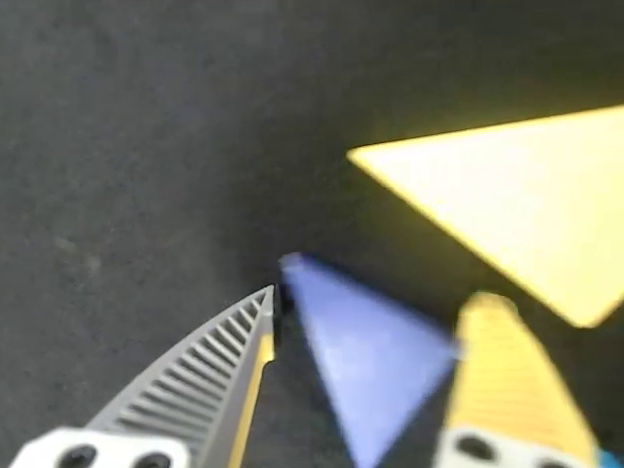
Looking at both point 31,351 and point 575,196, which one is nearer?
point 575,196

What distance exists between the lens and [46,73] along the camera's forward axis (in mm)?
94

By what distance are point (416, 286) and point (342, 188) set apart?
0.092ft

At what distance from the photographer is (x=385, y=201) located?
9.8 cm

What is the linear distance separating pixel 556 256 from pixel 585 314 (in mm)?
16

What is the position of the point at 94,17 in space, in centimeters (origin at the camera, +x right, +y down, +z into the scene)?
(-4.3, -4.3, 8.9)

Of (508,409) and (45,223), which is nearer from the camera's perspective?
(508,409)

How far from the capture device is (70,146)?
0.10 meters

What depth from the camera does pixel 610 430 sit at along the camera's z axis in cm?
11.1

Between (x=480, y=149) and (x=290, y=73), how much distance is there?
0.04 metres

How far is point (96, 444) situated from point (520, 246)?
0.09 meters

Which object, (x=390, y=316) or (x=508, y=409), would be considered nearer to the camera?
(x=508, y=409)

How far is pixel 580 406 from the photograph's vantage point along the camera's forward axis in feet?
0.36

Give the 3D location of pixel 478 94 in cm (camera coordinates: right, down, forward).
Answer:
(3.2, -2.7, 8.9)

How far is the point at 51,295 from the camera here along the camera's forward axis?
4.40 inches

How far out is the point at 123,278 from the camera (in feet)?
0.35

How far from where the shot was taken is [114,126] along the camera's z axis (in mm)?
96

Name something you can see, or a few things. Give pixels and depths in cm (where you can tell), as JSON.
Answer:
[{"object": "yellow triangle", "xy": [520, 206], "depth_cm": 9.7}, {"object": "blue triangle", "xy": [365, 367]}]
